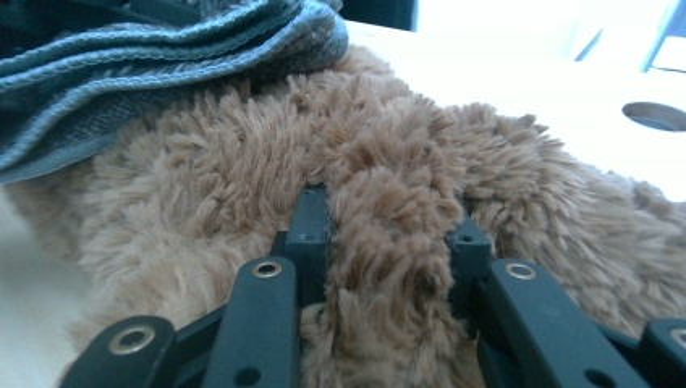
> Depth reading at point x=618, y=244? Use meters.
approximately 0.082 meters
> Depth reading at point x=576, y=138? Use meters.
approximately 0.272 meters
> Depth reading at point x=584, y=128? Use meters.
approximately 0.281 meters
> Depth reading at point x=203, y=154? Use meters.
approximately 0.096 meters
